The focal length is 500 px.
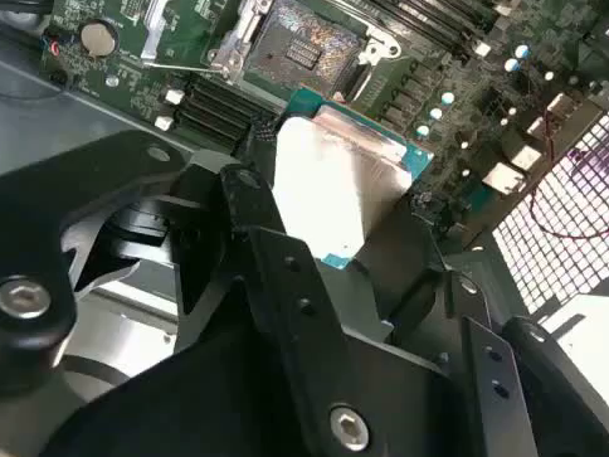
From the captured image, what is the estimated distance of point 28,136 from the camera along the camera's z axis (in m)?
0.268

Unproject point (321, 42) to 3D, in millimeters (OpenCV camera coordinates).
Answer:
(10, -111, 294)

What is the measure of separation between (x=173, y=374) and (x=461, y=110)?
29.8 cm

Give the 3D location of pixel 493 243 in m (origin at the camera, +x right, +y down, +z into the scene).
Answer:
(0.124, 0.010, 0.330)

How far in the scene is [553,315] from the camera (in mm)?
249

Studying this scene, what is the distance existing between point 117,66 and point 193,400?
0.291 meters

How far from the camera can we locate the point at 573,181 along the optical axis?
0.939 feet

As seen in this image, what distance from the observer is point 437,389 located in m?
0.086

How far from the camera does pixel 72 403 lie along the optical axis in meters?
0.062

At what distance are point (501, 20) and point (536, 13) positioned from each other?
0.078ft

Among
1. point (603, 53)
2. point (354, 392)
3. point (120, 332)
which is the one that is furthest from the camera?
point (120, 332)

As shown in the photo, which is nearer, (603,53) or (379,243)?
(379,243)

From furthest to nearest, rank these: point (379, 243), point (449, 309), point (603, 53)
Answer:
point (603, 53) → point (379, 243) → point (449, 309)

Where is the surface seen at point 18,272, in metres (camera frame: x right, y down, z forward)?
(-0.037, 0.006, 0.064)

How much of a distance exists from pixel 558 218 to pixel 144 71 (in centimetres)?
26.5

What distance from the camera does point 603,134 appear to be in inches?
11.02

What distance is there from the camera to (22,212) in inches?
2.90

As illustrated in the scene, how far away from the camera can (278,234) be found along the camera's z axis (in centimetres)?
9.2

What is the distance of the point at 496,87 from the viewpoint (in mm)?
312

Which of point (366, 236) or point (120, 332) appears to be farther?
point (120, 332)

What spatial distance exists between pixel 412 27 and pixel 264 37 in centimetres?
8.7

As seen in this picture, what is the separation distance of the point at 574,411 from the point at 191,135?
11.26 inches

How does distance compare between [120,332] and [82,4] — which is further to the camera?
[120,332]
